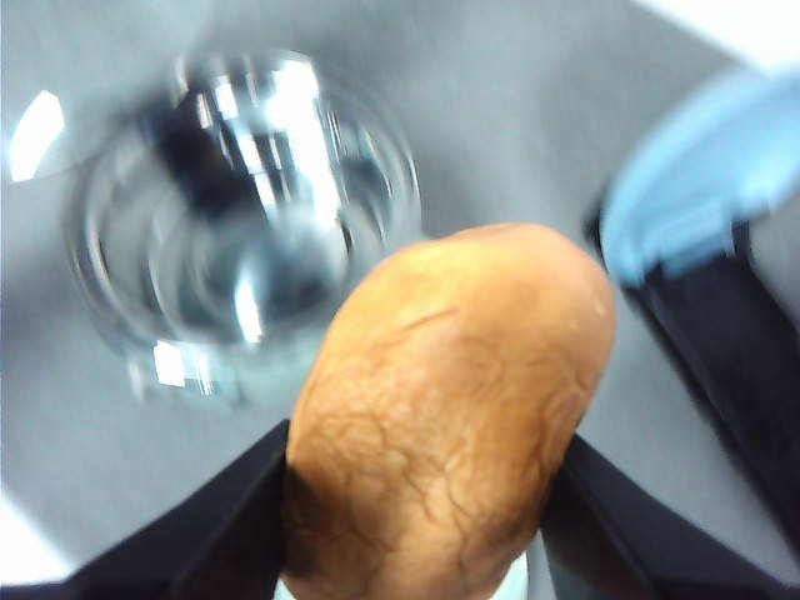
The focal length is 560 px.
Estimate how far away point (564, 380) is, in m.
0.086
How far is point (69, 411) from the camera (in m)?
0.465
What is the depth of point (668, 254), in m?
0.497
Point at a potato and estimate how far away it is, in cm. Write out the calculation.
Position in the image: (450, 401)
Edge pixels: (312, 367), (556, 470)
Size in the image = √((556 − 312)² + (470 − 367)²) = 265 px
Real size ≈ 4.2 cm
Depth = focal length × real size / size in the image = 560 × 4.2 / 265 = 8.9 cm
